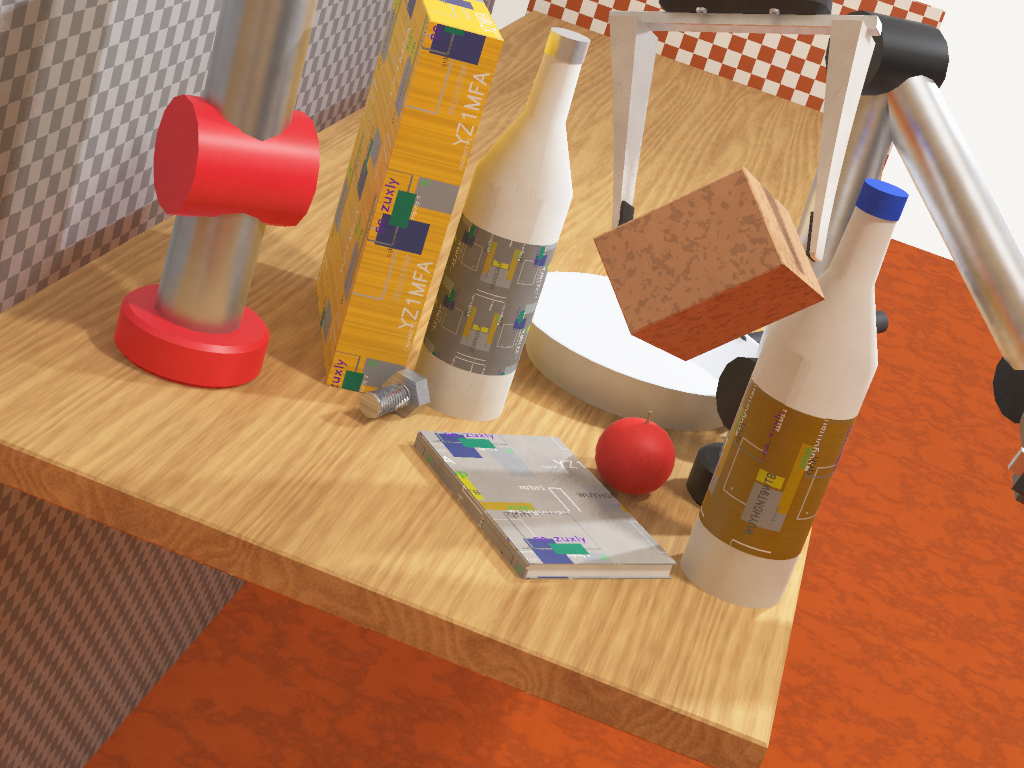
estimated 3D distance, point (x=306, y=136) to the bottle @ (x=794, y=421)	0.40 m
camera-to-box @ (x=402, y=185) distance	1.31 m
measured distance the box @ (x=402, y=185) to point (x=757, y=302)	0.55 m
straight-line distance the bolt @ (x=397, y=396) to point (x=623, y=518)	0.19 m
the bolt @ (x=397, y=396) camera range	1.34 m
